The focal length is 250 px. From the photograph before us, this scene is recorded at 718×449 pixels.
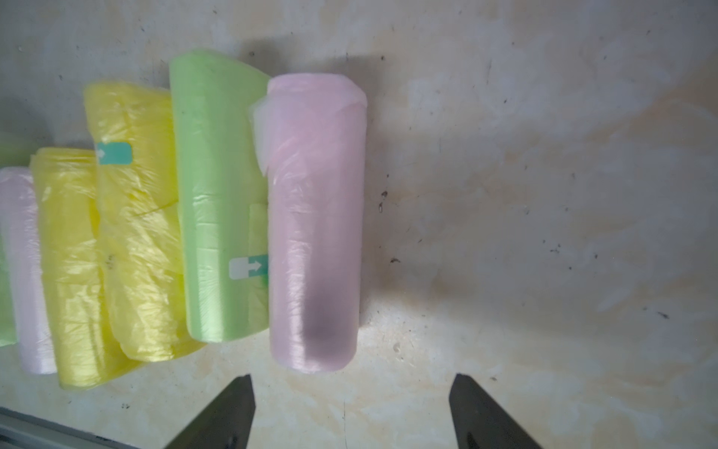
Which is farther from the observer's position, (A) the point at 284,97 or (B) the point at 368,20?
(B) the point at 368,20

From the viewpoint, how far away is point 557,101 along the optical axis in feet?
0.397

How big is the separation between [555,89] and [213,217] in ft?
0.564

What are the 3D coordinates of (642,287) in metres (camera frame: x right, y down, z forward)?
(0.141, 0.022, 0.123)

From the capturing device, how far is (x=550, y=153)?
12.4 cm

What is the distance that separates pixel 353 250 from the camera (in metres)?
0.121

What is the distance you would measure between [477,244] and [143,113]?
178mm

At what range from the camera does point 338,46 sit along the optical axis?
0.140m

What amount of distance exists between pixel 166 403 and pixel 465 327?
0.231 meters

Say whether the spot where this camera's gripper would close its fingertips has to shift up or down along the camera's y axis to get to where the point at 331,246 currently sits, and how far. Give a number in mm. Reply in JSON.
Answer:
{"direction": "up", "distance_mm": 47}

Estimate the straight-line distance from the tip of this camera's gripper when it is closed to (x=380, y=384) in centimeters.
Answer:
7.4

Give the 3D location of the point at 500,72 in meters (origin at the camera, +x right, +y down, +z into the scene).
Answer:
(0.073, -0.077, 0.125)

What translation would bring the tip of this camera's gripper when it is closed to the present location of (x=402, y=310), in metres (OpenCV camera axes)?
(0.028, -0.011, 0.055)

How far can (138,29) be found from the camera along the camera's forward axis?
166 mm

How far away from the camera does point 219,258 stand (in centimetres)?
11.9

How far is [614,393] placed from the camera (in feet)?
0.429

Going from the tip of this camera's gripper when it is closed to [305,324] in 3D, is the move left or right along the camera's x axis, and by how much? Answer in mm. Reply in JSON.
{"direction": "left", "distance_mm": 24}

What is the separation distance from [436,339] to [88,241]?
203 millimetres

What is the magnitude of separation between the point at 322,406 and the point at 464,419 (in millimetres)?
117

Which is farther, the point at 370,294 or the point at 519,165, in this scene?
the point at 370,294

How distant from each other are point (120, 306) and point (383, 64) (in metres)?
0.186

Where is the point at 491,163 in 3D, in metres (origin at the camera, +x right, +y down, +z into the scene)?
(0.071, -0.036, 0.130)

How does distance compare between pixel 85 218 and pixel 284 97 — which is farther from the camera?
pixel 85 218

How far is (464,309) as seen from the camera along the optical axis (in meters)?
0.142

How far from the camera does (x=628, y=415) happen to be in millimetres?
131
